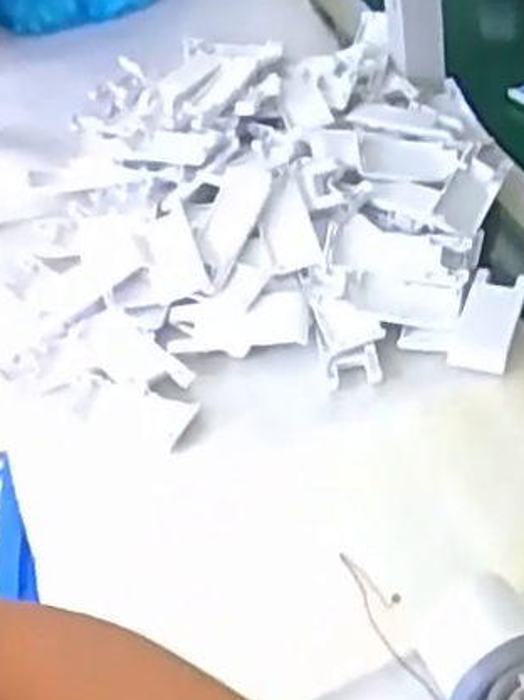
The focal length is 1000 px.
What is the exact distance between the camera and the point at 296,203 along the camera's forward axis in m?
0.753

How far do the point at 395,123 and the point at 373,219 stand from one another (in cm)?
11.9

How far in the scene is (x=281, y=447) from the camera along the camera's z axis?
2.124 ft

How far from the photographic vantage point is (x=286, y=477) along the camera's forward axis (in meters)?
0.627

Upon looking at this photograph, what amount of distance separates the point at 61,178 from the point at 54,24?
341mm

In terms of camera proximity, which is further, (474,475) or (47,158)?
(47,158)

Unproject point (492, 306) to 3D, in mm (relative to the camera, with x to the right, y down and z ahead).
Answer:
(163, -31, 694)

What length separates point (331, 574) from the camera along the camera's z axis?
0.576m

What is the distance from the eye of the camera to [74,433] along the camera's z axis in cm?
67.8

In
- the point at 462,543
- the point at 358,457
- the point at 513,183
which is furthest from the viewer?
the point at 513,183

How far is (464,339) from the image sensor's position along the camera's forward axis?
0.676m

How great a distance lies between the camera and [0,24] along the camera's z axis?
1121mm

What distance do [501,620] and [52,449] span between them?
1.070 ft

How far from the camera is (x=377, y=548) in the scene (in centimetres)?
57.3

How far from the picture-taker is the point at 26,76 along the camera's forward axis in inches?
40.62

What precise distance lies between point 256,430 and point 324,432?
0.152 feet

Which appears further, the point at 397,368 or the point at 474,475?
the point at 397,368

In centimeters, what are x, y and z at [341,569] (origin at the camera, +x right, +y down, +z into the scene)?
(4.6, 12.7, 57.4)

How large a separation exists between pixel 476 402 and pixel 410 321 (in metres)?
0.085

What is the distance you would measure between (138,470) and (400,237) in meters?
0.259

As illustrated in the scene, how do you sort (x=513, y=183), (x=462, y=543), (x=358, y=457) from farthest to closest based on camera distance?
(x=513, y=183)
(x=358, y=457)
(x=462, y=543)

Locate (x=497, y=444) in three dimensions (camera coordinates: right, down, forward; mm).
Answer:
(144, 57, 598)
